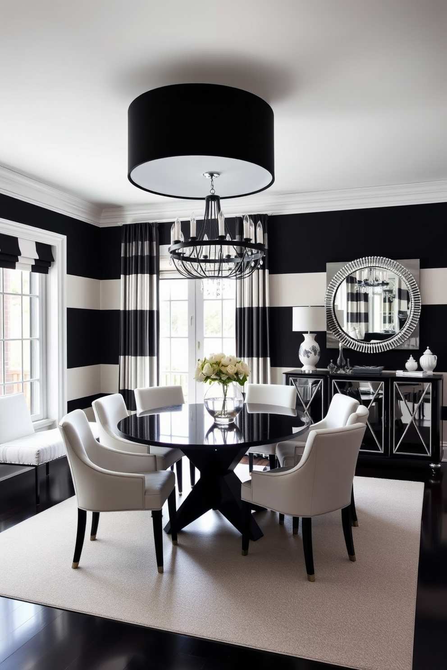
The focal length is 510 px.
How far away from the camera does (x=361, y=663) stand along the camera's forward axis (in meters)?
2.10

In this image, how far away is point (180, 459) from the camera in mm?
4078

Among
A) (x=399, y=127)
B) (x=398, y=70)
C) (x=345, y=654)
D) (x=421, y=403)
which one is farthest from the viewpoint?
(x=421, y=403)

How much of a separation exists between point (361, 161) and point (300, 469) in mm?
2883

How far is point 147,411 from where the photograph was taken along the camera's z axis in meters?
4.06

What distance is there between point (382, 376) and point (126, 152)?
308cm

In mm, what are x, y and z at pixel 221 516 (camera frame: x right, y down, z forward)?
(-15, 1329, 3727)

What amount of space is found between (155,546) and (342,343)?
318 cm

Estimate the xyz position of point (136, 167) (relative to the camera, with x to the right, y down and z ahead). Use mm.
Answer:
(-508, -980, 2984)

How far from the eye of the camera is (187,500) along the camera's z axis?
3463 mm

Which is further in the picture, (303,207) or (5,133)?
(303,207)

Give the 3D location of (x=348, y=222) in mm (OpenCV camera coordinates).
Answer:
(1330, -1200, 5422)

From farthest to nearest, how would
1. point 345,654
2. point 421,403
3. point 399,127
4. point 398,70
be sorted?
point 421,403
point 399,127
point 398,70
point 345,654

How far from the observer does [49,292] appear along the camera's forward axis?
17.8ft

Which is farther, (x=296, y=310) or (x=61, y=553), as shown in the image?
(x=296, y=310)

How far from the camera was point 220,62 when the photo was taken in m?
2.72

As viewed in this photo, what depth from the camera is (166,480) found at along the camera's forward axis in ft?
10.0

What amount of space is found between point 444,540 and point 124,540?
6.83 feet

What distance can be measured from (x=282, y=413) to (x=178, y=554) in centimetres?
126

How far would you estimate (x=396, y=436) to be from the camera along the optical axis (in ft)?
15.9

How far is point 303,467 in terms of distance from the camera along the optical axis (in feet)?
9.03

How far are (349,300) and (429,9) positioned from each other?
3.31 metres

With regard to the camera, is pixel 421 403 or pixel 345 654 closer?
pixel 345 654
